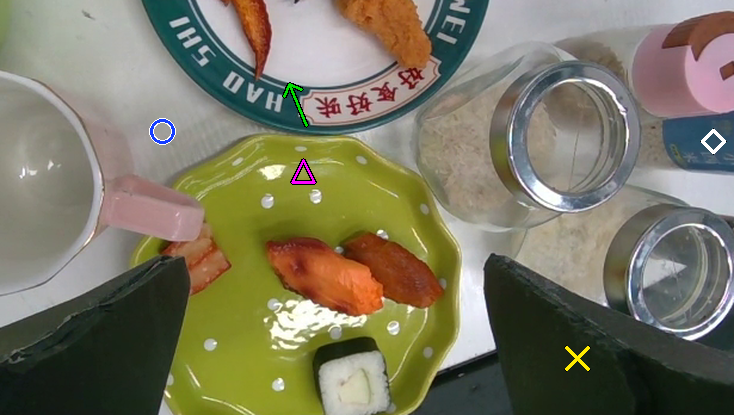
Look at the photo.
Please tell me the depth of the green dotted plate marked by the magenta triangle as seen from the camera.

about 304 millimetres

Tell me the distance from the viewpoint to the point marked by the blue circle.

about 290 millimetres

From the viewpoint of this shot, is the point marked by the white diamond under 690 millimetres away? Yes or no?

yes

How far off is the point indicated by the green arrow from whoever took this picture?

about 296 millimetres

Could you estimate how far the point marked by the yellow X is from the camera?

about 94 millimetres

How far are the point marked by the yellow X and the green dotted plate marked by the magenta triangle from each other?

about 228 millimetres

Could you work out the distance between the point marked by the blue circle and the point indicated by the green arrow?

about 77 millimetres

